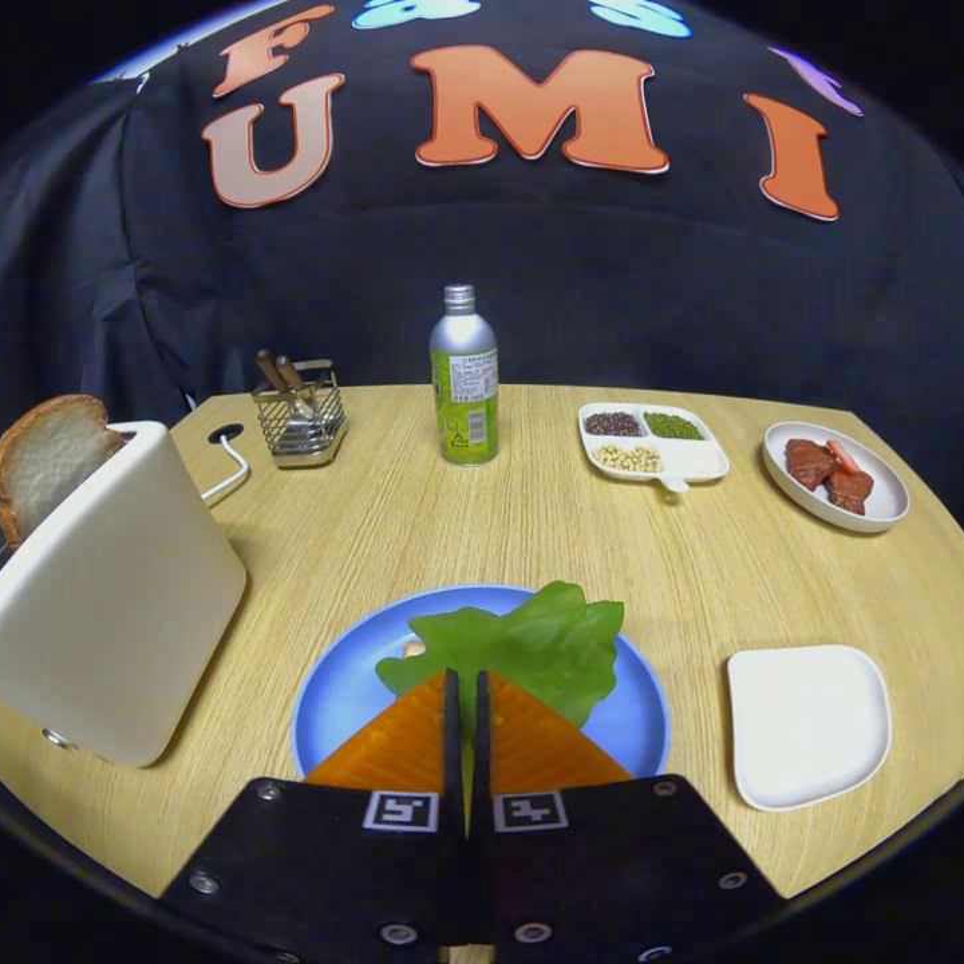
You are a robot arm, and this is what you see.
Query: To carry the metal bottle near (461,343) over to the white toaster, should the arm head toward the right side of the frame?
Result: No
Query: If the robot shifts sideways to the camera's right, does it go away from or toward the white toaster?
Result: Away from
